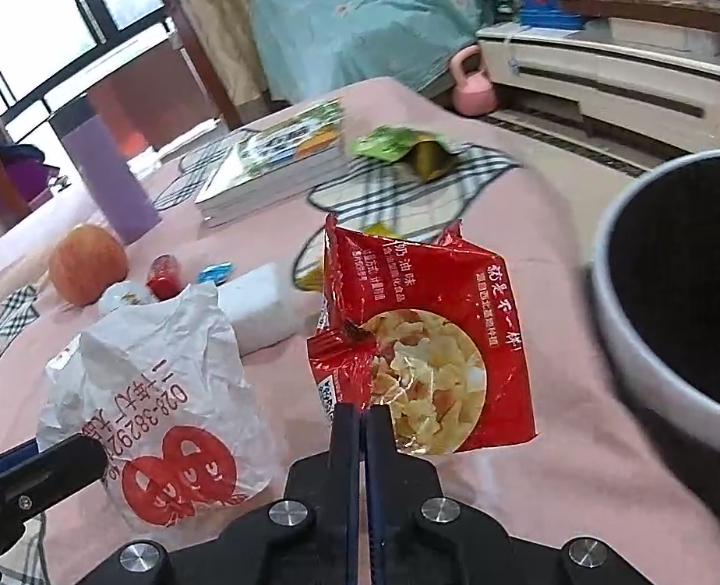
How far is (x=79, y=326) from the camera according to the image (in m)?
0.435

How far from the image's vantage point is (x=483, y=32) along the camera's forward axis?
147.2cm

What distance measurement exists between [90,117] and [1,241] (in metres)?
1.939

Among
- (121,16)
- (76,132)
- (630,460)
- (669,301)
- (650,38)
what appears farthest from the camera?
(121,16)

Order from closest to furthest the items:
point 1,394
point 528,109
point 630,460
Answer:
point 630,460
point 1,394
point 528,109

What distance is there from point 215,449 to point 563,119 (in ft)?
5.172

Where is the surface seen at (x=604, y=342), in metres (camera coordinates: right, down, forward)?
(0.108, 0.022, 0.192)

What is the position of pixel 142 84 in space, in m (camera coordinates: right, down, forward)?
(-1.734, -1.669, 3.310)

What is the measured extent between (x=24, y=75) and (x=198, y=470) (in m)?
4.304

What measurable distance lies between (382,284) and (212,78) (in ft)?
8.642

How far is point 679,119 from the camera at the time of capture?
905 millimetres

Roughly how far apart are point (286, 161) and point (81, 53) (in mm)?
3857

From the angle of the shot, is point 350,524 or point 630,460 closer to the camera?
point 350,524

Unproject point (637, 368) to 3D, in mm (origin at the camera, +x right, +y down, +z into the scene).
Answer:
(105, 29, 160)

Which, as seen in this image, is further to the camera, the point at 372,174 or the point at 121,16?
the point at 121,16

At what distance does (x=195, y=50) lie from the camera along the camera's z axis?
7.431 ft

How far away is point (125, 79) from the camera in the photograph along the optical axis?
127.62 inches

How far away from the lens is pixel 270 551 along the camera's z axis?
2.74 inches

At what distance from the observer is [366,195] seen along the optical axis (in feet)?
1.297

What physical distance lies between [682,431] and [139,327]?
0.204 metres

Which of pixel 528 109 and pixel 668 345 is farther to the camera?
pixel 528 109

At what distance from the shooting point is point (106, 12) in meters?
2.978

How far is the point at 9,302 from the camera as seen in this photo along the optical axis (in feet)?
1.920
